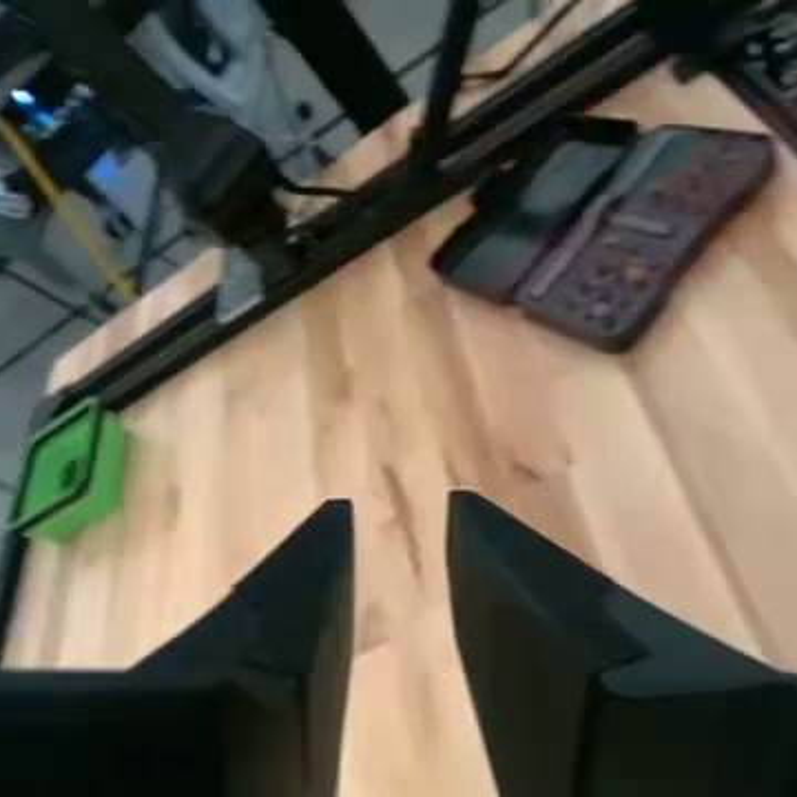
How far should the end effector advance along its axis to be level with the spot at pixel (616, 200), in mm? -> 391 mm
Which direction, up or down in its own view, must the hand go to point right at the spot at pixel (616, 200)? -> up
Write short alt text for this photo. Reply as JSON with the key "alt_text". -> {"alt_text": "View past two dark gripper fingers of a wooden tabletop with a green box, an open dark case and a black metal rail"}
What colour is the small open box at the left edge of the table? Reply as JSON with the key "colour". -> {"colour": "green"}
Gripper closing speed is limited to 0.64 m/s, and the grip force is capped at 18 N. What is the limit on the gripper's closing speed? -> 0.64 m/s
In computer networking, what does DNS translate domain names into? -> IP addresses
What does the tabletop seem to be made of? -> Light-coloured wood
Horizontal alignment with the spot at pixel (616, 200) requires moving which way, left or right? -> right
